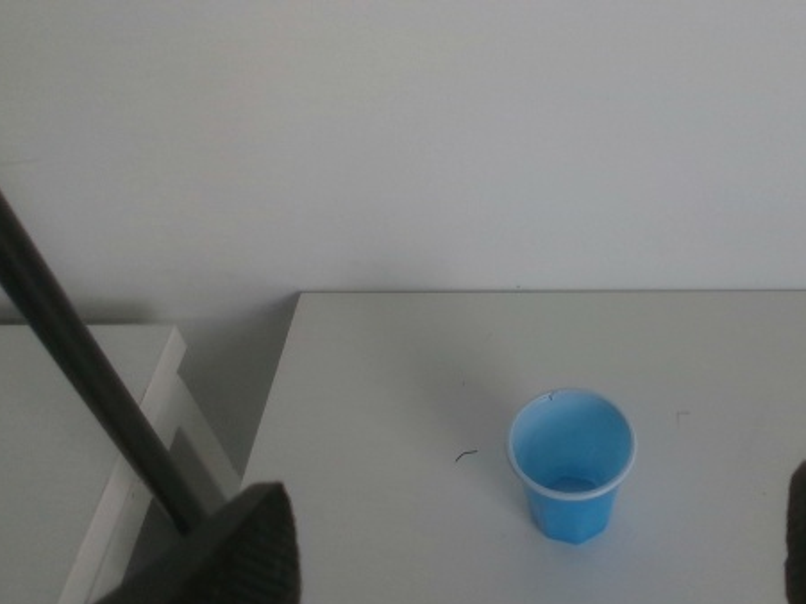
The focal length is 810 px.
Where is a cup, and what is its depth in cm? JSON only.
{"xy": [570, 465], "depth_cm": 50.6}
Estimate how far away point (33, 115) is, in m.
0.55
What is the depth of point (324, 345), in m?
0.61
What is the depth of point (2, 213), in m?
0.33
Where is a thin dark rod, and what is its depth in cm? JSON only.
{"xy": [52, 304], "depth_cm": 35.2}
